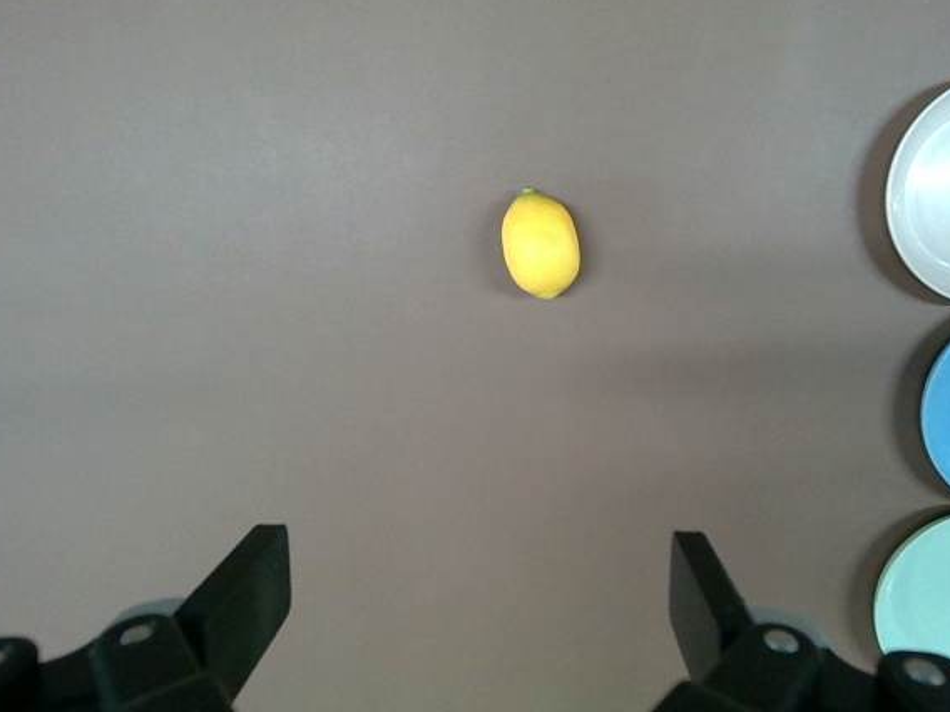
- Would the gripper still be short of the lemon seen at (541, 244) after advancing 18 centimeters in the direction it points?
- Yes
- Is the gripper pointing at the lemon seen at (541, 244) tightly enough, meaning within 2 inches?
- No
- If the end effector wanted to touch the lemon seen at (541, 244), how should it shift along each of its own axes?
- Right: 2.5 centimeters, up: 8.9 centimeters and forward: 36.1 centimeters
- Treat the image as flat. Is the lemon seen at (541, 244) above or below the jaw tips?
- Above
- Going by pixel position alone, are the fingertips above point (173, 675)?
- Yes
